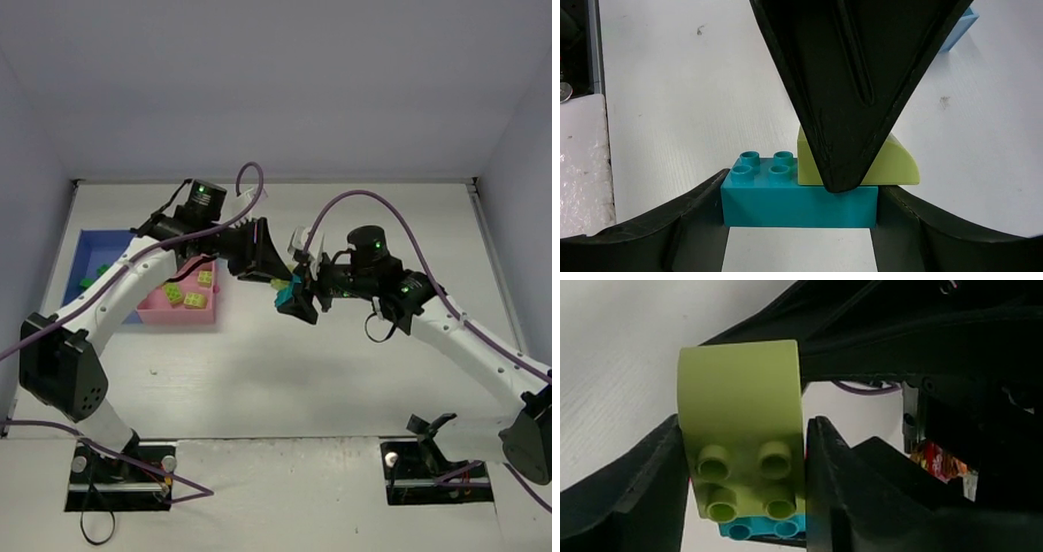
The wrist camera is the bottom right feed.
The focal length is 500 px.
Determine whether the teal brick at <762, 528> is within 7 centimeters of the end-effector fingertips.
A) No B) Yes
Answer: B) Yes
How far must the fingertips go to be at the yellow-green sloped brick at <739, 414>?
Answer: 0.021 meters
